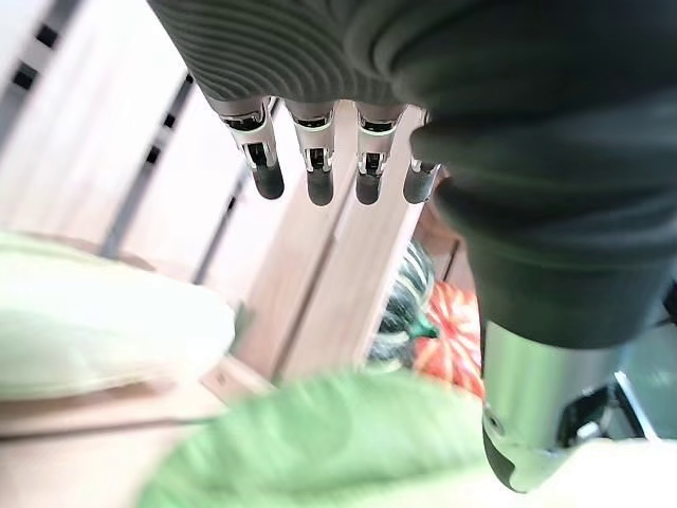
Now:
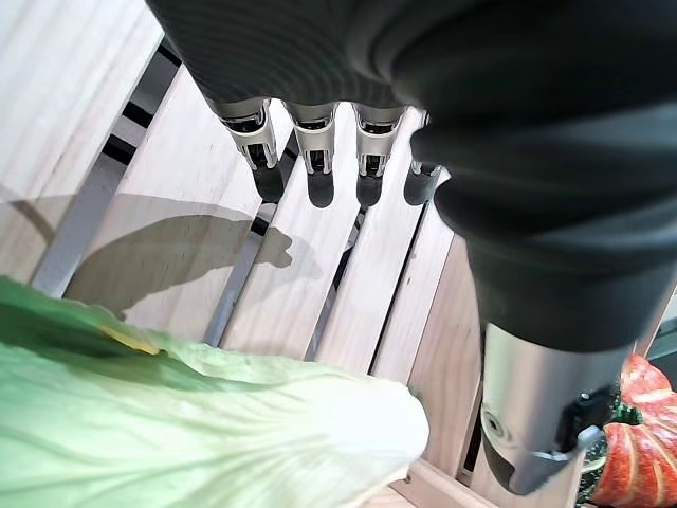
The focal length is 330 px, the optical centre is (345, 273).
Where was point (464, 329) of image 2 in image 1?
[292, 247]
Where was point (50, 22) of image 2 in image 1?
out of view
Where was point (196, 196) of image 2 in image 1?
out of view
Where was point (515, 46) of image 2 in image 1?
on the gripper
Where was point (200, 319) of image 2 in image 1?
out of view
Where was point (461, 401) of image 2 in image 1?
[279, 312]
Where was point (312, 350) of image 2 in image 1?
[107, 251]
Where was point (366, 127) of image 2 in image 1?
on the gripper
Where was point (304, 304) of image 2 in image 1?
[89, 197]
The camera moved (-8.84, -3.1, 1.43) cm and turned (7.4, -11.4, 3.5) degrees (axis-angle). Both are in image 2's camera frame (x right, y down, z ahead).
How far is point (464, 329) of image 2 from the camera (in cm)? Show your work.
Same point in image 1: (292, 247)
Lens distortion: small
With the camera's turn undone = (292, 247) rotated by (-7.4, 11.4, -3.5) degrees = (358, 291)
Disparity in x = 358 - 464 = -106 px
Pixels from centre = 358 - 345 = 13 px
Depth = (focal length * move right - pixels from centre * move ahead) / disparity = (330 * (-8.84) - 13 * 1.43) / (-106) = (-2917.2 - 18.59) / (-106) = -2935.79 / (-106) = 27.7 cm
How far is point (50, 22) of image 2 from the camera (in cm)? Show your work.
Same point in image 1: out of view, so can't triangulate
Estimated depth ~ 11.7 cm
